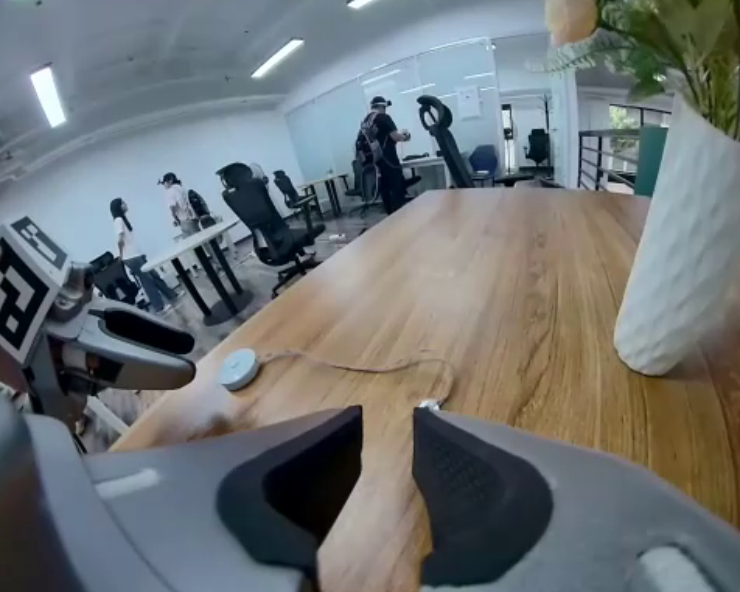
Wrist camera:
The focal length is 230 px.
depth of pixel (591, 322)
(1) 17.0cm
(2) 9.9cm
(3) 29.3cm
(1)
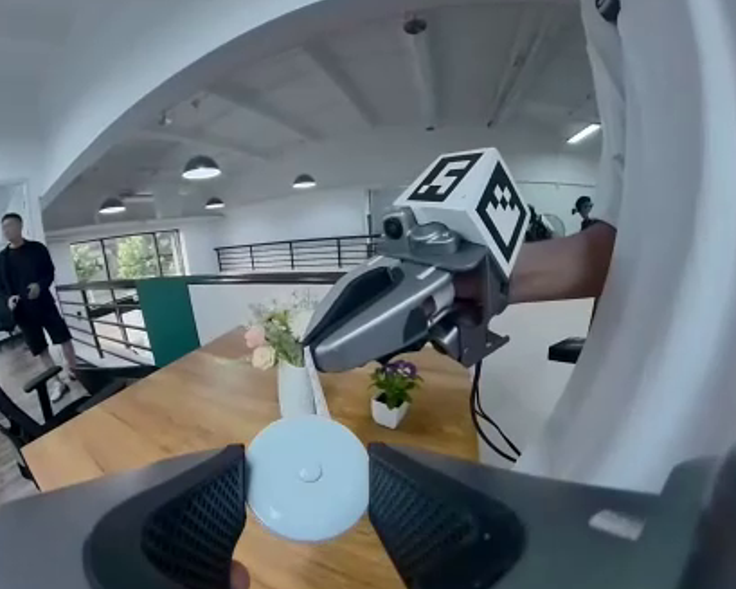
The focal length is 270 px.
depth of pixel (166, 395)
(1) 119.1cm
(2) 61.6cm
(2)
